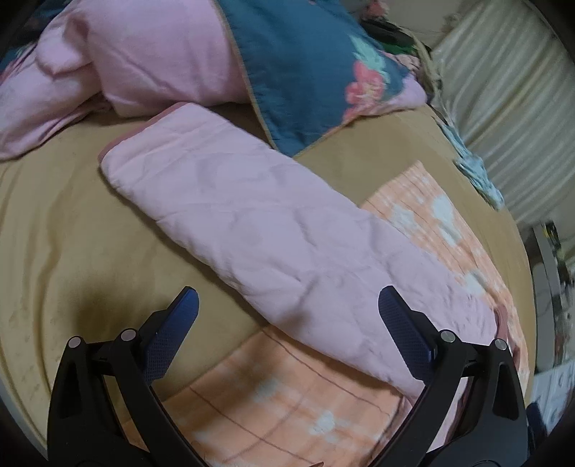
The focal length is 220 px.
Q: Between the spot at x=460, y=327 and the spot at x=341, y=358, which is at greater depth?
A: It would be the spot at x=460, y=327.
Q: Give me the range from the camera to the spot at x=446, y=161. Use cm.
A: 61.1 cm or so.
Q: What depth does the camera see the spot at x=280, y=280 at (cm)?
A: It's about 16.5 cm away.
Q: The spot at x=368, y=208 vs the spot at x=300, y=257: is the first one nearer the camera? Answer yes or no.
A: No.
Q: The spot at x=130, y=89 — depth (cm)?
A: I'd say 16.9 cm.
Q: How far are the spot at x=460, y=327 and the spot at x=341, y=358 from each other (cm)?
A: They're about 20.2 cm apart.
